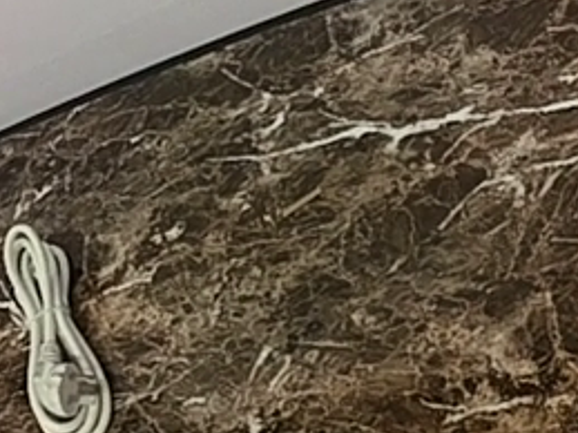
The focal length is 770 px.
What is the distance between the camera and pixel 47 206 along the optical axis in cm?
61.9

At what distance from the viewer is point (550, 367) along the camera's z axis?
1.245 feet

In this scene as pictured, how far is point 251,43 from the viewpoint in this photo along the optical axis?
2.006 feet

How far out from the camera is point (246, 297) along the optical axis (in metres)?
0.49

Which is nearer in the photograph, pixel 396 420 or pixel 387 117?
pixel 396 420

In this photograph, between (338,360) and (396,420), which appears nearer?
(396,420)

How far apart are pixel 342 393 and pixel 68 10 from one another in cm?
40.4

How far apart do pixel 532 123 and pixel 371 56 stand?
139 mm

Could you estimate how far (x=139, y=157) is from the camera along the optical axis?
599 mm

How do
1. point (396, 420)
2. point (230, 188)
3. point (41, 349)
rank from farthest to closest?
point (230, 188) > point (41, 349) > point (396, 420)

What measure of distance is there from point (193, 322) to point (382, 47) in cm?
23.8

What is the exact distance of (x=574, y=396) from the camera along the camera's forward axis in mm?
366

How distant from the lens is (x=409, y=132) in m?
0.50

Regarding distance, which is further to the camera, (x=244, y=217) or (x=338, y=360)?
(x=244, y=217)

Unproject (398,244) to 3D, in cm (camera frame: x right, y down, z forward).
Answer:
(6.6, 1.7, 45.8)

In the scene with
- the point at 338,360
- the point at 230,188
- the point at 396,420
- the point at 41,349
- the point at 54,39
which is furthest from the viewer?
the point at 54,39

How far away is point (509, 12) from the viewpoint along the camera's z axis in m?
0.51

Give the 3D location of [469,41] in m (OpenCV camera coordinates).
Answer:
(0.126, -0.122, 0.515)

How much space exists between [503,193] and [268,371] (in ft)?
0.58

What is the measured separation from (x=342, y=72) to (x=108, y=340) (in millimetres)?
254

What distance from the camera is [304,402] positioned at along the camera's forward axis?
0.43 meters

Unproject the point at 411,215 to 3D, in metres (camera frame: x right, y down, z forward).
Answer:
(0.075, -0.001, 0.465)

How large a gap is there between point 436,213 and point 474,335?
85 millimetres
